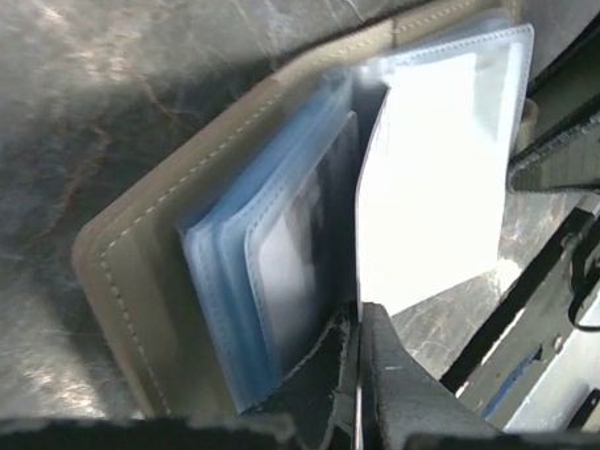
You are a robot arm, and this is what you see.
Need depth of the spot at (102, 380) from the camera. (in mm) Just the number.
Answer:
137
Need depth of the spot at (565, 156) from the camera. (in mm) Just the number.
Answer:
179
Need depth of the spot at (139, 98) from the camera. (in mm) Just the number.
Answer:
114
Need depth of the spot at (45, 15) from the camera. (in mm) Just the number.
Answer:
98
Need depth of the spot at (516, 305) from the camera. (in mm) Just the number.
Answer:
315
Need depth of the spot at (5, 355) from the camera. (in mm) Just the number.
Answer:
119
